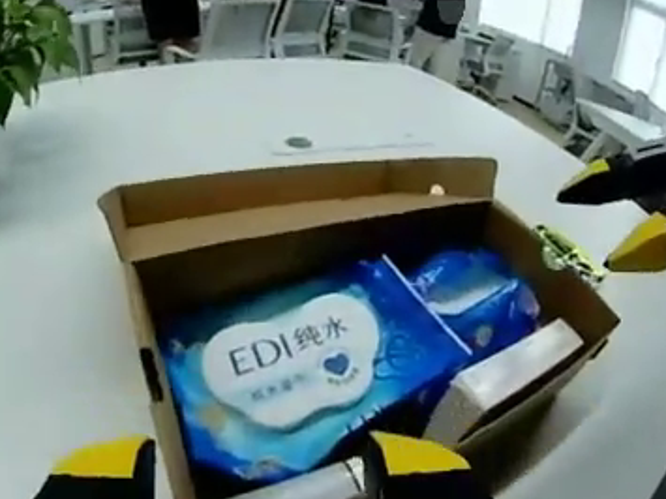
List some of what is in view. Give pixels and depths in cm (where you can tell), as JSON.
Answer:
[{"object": "small printed packet", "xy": [567, 254]}, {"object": "blue EDI wipes pack", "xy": [286, 366], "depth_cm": 22.2}, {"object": "long white carton", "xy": [501, 378], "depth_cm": 20.7}, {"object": "open cardboard shoe box", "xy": [211, 216]}]

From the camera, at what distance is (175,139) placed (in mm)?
522

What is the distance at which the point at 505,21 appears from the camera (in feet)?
14.813

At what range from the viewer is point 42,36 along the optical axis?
13.71 inches

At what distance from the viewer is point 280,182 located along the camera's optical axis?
38.8cm

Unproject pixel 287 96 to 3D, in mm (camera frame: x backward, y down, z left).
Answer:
(-742, -303, 81)

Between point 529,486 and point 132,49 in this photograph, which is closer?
point 529,486

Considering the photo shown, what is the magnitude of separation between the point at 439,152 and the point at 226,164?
0.347 metres

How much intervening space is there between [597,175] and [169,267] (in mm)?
287

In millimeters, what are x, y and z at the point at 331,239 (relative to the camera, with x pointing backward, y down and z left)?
(-257, -7, 1)

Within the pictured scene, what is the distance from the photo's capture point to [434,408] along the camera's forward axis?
227 millimetres

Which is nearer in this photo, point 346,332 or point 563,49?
point 346,332

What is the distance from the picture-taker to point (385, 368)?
0.751 ft

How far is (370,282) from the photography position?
266 mm

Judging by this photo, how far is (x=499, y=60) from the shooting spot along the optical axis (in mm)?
4213

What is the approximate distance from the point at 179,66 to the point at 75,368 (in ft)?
2.891

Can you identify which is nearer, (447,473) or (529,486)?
(447,473)

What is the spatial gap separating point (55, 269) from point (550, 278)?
1.374ft
